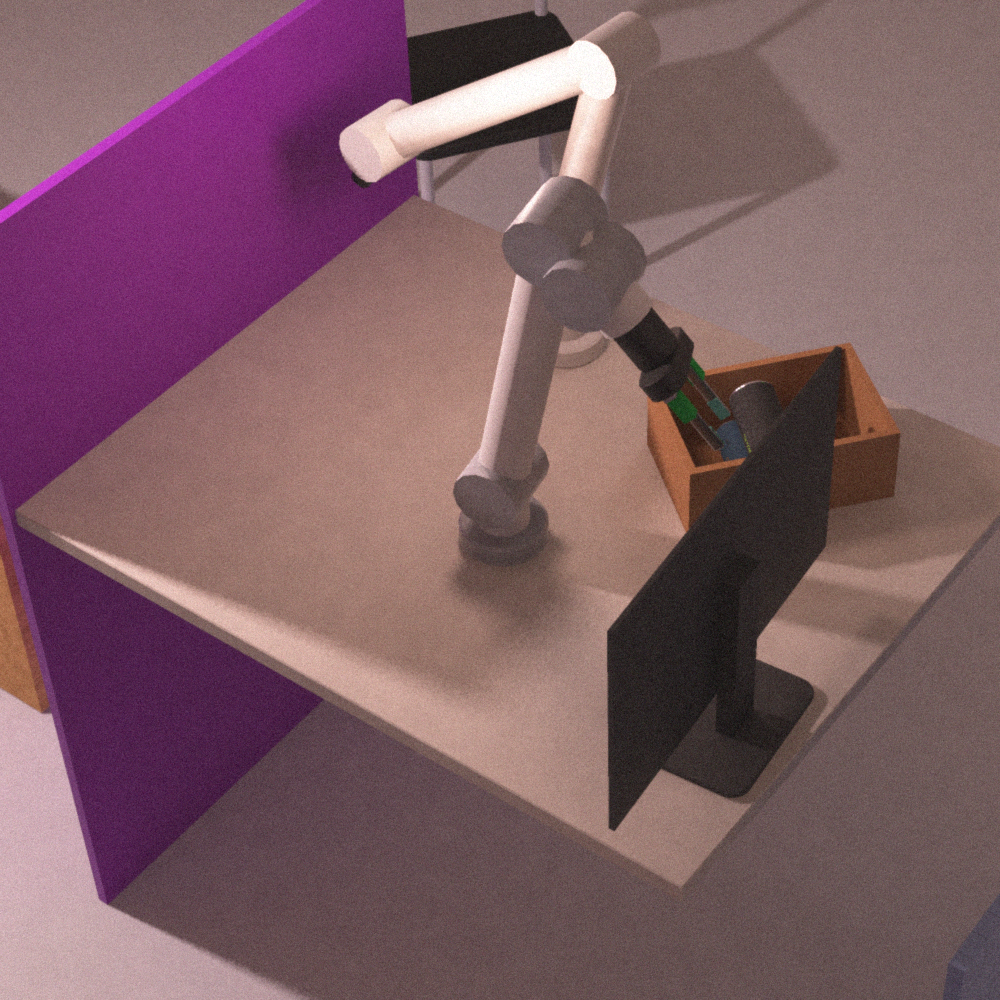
Looking at this photo, what's the depth of the monitor located at <717, 614>? In metres, please. Just the number.

2.84

Can you tell me whether point <500, 324> or point <795, 680> is closer to the camera?

point <795, 680>

Which sits further from the lens, point <83, 735> or point <526, 513>?

point <83, 735>

How long would a straight line from point <526, 513> to the monitor located at <717, 614> be? In metres, please. Just the number.

0.46

